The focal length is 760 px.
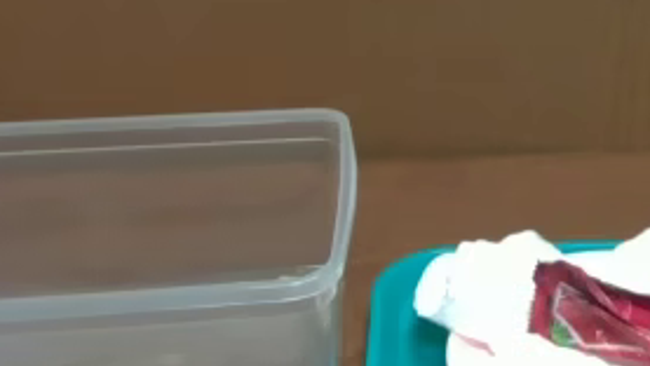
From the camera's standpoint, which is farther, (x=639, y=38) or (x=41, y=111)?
(x=41, y=111)

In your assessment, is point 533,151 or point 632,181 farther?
point 533,151

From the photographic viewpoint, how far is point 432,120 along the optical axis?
2.015 feet

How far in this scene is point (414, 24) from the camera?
581mm

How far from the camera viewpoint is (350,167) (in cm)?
37.2

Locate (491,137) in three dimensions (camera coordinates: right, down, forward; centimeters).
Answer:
(13.6, -3.7, 61.4)

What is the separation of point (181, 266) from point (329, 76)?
0.686 feet

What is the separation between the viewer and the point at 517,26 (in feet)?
1.88

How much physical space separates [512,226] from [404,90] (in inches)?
6.38

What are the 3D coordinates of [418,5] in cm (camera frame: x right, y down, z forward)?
(7.1, -13.1, 57.5)

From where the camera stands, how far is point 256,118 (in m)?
0.44

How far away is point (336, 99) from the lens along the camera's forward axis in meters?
0.62

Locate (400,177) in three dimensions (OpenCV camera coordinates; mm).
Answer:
(58, -4, 579)

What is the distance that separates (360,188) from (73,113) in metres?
0.24

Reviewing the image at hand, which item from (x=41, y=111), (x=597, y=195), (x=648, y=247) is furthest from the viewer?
(x=41, y=111)

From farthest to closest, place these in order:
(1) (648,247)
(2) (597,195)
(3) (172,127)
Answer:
(2) (597,195) > (3) (172,127) > (1) (648,247)

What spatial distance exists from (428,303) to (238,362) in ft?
0.37

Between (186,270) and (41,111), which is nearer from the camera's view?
(186,270)

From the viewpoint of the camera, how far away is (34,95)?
64.6 centimetres

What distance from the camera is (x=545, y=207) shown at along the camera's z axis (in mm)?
515

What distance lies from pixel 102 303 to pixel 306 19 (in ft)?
1.18

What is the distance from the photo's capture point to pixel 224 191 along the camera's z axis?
1.491 feet

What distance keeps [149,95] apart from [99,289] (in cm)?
20.1
